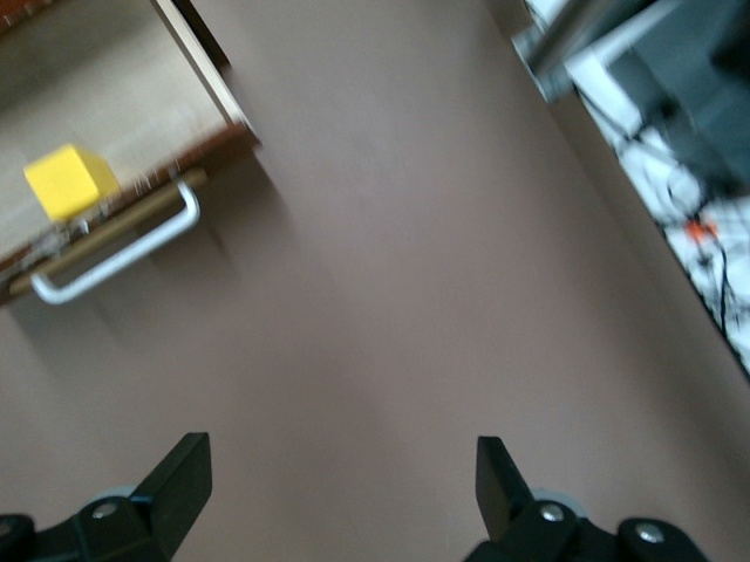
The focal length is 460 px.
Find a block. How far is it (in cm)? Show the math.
Pixel: (70, 182)
Edge pixels: (37, 199), (103, 160)
Apparent size = sqrt((103 - 37)^2 + (199 - 160)^2) = 77 px
Actual size ≈ 6.4 cm
Distance = focal length * actual size / apparent size = 460 * 6.4 / 77 = 38.2 cm
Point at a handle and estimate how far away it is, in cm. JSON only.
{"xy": [124, 258], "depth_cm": 40.1}
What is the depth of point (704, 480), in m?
0.59
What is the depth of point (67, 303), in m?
0.57
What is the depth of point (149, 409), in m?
0.57
